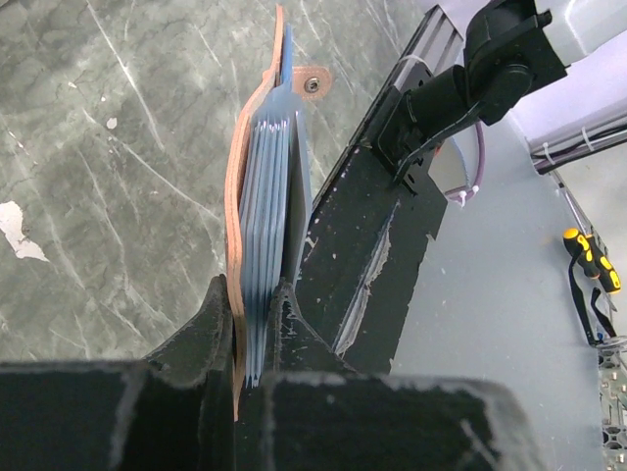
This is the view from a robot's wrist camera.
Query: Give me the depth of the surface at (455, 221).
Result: Depth: 47.3cm.
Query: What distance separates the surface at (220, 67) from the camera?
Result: Looks like 30.9cm.
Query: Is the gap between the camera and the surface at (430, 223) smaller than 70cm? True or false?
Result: true
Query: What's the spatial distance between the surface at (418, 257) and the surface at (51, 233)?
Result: Approximately 30.5cm.
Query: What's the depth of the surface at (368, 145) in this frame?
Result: Around 40.4cm.
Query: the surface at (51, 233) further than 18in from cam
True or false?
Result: false
